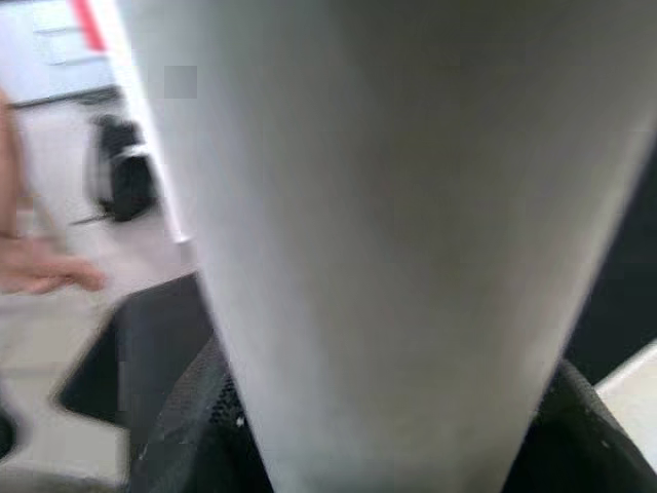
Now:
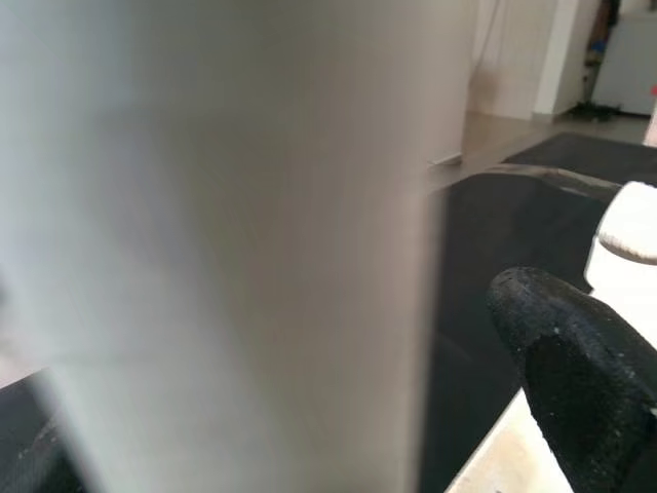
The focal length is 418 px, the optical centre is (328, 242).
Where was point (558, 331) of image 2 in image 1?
on the gripper
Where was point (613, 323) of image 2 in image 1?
on the gripper
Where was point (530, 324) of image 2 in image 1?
on the gripper
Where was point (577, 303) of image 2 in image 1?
on the gripper
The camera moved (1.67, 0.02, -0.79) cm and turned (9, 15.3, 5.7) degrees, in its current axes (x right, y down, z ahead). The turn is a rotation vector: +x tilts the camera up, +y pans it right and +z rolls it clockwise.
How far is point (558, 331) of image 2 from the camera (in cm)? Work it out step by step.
In image 1: it moves with the camera, so can't triangulate
Estimated depth ~ 6.9 cm
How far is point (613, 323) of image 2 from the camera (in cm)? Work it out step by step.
In image 1: it moves with the camera, so can't triangulate
Estimated depth ~ 6.8 cm
